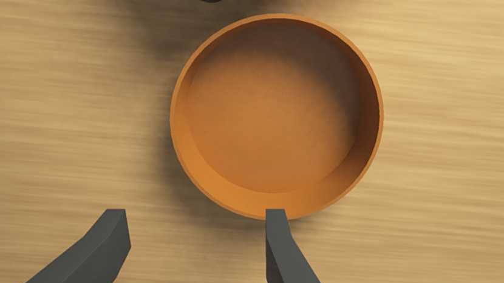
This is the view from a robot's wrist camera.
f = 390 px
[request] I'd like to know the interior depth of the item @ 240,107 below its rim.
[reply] 2.6 cm
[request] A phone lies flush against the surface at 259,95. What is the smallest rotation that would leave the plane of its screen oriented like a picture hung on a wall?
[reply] 90°
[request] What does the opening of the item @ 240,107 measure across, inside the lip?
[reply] 10.7 cm
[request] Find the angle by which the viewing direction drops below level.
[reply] 73°
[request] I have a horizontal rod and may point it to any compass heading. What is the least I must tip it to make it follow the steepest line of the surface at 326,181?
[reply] 83°
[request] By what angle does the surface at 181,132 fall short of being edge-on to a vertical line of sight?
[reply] 6°
